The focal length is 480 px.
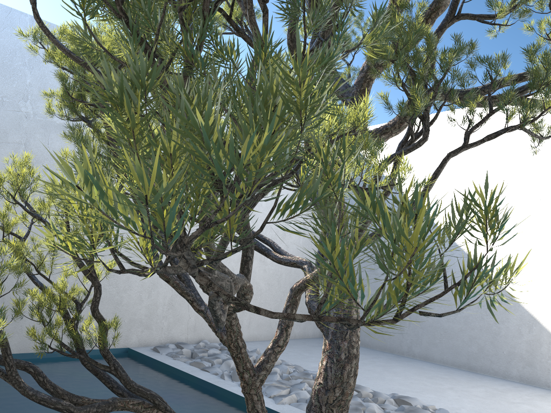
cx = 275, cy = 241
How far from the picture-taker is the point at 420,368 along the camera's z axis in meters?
4.70

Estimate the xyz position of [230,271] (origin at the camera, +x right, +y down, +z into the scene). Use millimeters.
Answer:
(-101, 69, 1065)

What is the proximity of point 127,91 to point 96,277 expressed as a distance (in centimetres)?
129

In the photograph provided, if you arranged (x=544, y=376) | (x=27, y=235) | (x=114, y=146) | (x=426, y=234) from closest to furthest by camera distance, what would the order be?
(x=426, y=234)
(x=114, y=146)
(x=27, y=235)
(x=544, y=376)

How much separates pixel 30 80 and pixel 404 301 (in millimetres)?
4360

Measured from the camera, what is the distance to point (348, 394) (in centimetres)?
192

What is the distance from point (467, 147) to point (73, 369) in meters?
3.37

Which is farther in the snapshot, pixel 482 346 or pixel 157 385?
pixel 482 346

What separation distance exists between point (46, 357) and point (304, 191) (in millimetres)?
4309

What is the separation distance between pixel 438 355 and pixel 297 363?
65.2 inches

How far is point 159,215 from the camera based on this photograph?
0.83ft

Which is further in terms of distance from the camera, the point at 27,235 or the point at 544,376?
the point at 544,376

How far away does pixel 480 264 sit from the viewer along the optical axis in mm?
316

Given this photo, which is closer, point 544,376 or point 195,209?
point 195,209

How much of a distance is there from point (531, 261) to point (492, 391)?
1.32 metres

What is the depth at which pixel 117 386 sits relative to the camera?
1.65 m

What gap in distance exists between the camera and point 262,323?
18.3 ft

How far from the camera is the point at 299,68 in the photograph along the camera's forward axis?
27 cm

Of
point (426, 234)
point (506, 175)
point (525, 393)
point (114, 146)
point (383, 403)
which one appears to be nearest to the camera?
point (426, 234)

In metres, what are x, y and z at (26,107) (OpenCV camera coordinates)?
(-2.03, -1.08, 3.87)

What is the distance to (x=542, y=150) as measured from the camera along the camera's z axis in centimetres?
448

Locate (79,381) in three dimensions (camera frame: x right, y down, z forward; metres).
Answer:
(-1.39, 1.00, 3.38)

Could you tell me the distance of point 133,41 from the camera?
46 centimetres
